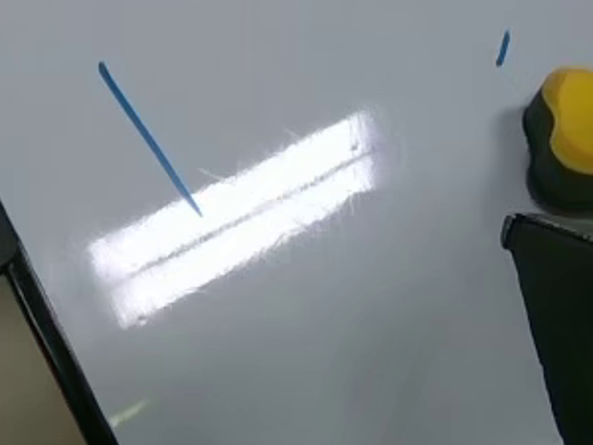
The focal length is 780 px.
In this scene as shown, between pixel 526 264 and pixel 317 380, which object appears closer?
pixel 526 264

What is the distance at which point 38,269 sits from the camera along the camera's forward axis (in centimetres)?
16.4

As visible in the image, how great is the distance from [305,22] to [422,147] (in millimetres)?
46

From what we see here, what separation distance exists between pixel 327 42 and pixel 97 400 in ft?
0.373

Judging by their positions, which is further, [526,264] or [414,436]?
[414,436]

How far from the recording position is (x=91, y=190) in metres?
0.174

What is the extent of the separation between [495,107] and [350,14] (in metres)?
0.050

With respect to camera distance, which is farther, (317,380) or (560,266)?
(317,380)

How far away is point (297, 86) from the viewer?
0.207 m

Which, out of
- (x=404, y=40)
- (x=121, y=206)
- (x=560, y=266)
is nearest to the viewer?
(x=560, y=266)

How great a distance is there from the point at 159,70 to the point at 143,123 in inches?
0.62

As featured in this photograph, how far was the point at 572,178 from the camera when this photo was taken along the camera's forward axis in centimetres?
20.9

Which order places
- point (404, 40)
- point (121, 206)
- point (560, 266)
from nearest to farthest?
1. point (560, 266)
2. point (121, 206)
3. point (404, 40)

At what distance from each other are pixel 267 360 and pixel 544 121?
9.9cm

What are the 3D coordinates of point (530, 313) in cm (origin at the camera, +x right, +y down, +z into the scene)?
(3.0, 1.2, 10.6)

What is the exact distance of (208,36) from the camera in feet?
0.657

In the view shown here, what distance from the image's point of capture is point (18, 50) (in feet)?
0.580

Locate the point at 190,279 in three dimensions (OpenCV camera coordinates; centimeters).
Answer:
(-2.4, 1.3, 17.8)

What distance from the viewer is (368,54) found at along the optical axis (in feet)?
0.725

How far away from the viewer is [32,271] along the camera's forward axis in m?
0.163

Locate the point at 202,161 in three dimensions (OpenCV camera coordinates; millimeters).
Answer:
(-23, -15, 189)

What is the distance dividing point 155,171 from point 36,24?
4.6 cm

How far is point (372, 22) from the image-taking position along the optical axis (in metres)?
0.225
